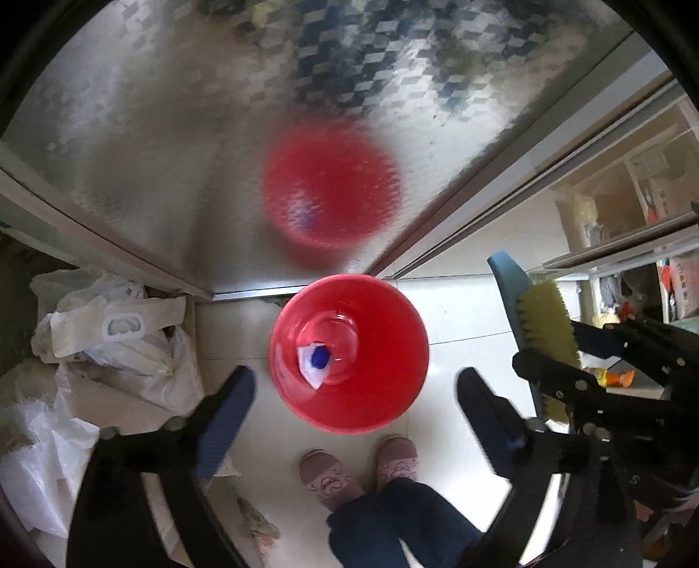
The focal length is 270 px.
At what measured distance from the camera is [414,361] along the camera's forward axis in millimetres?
361

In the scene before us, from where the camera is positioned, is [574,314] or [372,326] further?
[574,314]

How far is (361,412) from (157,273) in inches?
13.35

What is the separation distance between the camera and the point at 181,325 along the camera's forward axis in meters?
0.392

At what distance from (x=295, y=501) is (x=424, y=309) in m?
0.530

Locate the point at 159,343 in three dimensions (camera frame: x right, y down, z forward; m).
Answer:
(-0.293, 0.075, 0.322)

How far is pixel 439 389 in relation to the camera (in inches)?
21.69

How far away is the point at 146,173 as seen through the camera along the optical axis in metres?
0.095

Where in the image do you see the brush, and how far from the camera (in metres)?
[545, 332], 0.112 metres

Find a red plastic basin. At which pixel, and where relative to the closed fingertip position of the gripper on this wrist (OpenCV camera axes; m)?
[394, 393], offset (0.063, 0.115, 0.250)

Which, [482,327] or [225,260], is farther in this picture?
[482,327]

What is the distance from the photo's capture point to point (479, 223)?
0.244m

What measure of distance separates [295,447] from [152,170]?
0.537 meters

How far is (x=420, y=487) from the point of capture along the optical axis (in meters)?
0.405

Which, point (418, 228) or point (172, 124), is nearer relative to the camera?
point (172, 124)

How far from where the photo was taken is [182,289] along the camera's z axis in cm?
32.1

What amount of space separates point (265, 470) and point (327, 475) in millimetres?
134

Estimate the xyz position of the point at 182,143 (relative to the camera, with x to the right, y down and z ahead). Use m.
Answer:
(-0.075, -0.066, 0.086)

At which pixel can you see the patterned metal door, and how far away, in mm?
(217,152), 100 mm

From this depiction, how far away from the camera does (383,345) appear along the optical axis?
444mm

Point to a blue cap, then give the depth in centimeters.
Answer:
(317,359), 45.2 centimeters
